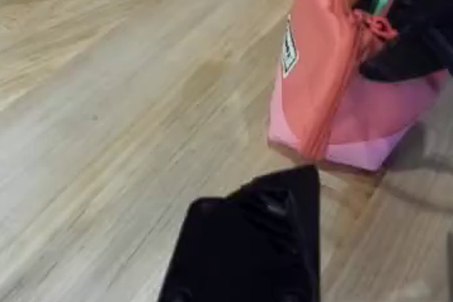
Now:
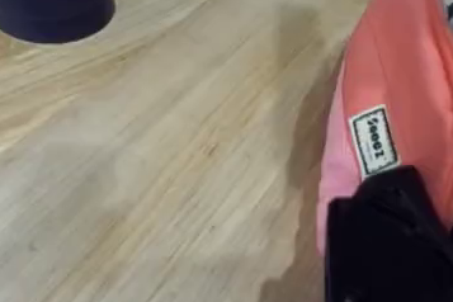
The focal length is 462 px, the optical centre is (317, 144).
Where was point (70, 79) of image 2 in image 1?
[121, 6]
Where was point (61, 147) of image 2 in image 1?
[115, 53]
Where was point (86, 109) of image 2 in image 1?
[133, 27]
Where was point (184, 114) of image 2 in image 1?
[206, 30]
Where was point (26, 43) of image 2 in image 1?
out of view
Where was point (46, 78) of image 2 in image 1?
[104, 5]
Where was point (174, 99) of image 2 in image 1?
[199, 19]
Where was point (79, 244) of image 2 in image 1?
[127, 116]
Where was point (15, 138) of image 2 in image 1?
[83, 47]
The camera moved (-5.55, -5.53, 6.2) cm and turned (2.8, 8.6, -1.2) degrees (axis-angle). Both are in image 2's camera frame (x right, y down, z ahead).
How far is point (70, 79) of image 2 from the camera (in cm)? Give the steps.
In image 1: (121, 6)
Lens distortion: small
Corrected for the turn = (121, 6) rotated by (-2.8, -8.6, 1.2) degrees = (40, 15)
Disparity in y = 15 - 79 = -64 px
Pixels from centre = 15 - 144 = -129 px
Depth = (focal length * move down - pixels from centre * move ahead) / disparity = (462 * (-5.53) - (-129) * 6.2) / (-64) = (-2554.86 - (-799.8)) / (-64) = -1755.06 / (-64) = 27.4 cm
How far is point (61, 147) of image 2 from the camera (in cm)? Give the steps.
In image 1: (115, 53)
Lens distortion: small
Corrected for the turn = (115, 53) rotated by (-2.8, -8.6, 1.2) degrees = (30, 65)
Disparity in y = 65 - 147 = -82 px
Pixels from centre = 65 - 144 = -79 px
Depth = (focal length * move down - pixels from centre * move ahead) / disparity = (462 * (-5.53) - (-79) * 6.2) / (-82) = (-2554.86 - (-489.8)) / (-82) = -2065.06 / (-82) = 25.2 cm
